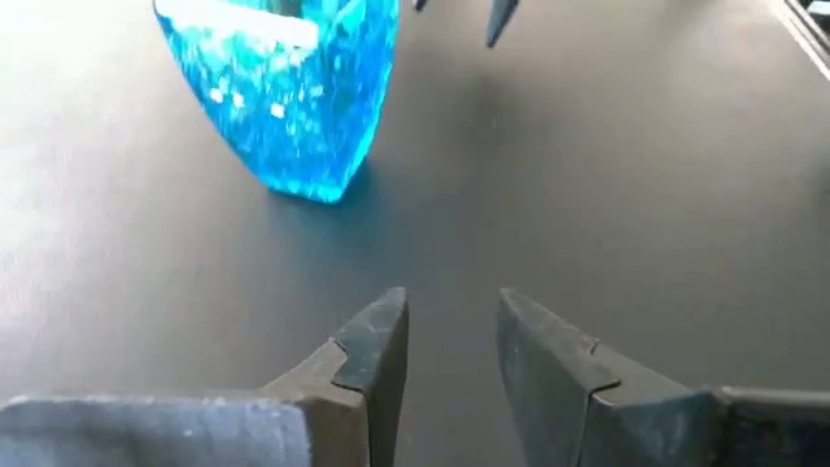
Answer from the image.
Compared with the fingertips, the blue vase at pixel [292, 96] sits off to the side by 5.5 cm left.
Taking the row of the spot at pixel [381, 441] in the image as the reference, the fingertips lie above it.
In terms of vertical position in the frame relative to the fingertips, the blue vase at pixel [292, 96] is further up.
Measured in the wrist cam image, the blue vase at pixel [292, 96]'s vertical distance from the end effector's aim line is 5.1 cm up.
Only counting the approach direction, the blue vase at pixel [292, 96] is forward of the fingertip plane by 5.9 cm.
